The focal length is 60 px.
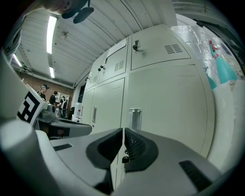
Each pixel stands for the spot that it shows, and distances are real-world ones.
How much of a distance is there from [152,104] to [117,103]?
152mm

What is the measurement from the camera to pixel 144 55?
0.231 m

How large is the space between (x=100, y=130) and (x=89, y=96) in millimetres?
313

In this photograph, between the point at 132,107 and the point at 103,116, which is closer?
the point at 132,107

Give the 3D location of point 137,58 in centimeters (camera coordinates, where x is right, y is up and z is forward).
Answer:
(7.1, 20.4, 25.2)

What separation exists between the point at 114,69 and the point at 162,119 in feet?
1.144

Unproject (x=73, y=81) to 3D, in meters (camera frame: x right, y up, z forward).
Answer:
(-3.581, 1.261, 3.307)

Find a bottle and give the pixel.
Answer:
[222,70]

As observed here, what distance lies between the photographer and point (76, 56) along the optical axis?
1489 mm

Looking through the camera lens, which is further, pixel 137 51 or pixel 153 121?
pixel 137 51

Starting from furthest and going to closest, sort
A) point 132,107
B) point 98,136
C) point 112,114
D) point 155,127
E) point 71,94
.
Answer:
point 71,94
point 112,114
point 132,107
point 155,127
point 98,136

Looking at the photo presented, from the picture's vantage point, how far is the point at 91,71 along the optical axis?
0.630m

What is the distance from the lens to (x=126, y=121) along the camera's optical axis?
20.9 cm

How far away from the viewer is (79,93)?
11.476 feet

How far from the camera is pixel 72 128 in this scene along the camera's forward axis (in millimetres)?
91

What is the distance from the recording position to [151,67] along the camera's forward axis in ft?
0.650

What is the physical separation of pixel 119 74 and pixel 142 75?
13.7 cm

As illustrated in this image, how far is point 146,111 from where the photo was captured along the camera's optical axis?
17.2 centimetres
